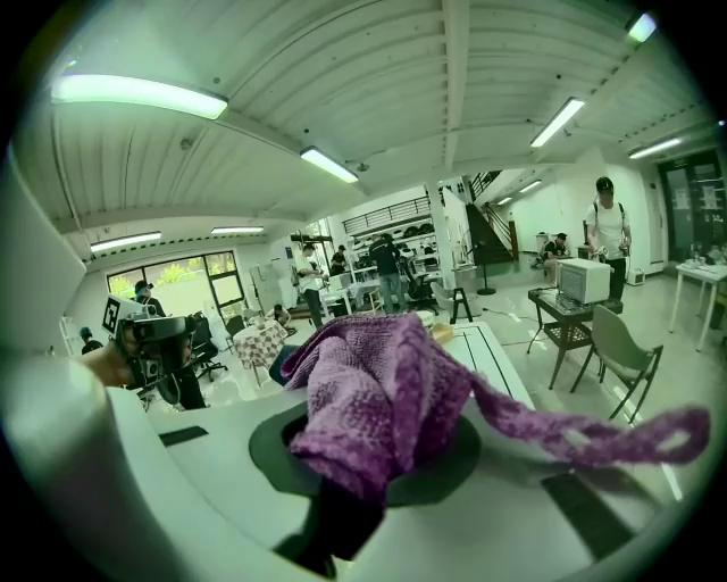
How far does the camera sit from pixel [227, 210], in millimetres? 2732 millimetres from the camera.
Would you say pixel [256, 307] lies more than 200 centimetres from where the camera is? Yes
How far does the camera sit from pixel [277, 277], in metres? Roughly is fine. Looks like 5.48 metres.
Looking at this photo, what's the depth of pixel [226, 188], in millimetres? Roughly 2135 millimetres from the viewpoint.
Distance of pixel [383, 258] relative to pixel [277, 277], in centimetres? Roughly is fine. Around 398 centimetres, point to point.
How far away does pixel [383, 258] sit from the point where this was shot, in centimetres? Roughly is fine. It's roughly 329 centimetres from the lens.
